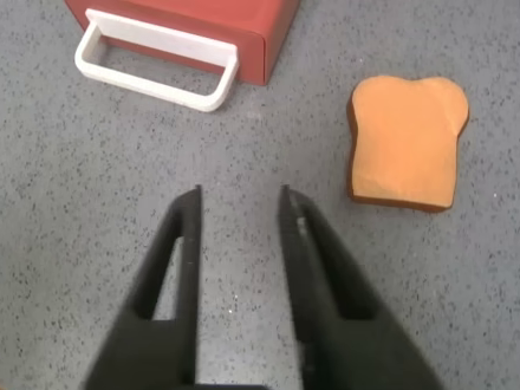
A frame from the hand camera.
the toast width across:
8.4 cm
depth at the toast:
31.9 cm
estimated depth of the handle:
39.4 cm
